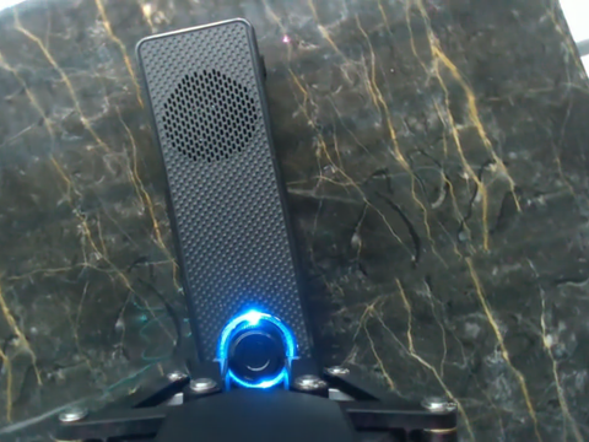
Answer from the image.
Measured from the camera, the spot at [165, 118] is 0.229 meters away.
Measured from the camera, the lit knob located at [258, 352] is 0.229 meters away.
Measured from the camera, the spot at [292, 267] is 0.232 meters away.
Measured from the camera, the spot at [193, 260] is 0.233 meters away.
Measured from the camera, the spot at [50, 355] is 0.320 meters away.
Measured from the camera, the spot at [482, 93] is 0.319 meters away.
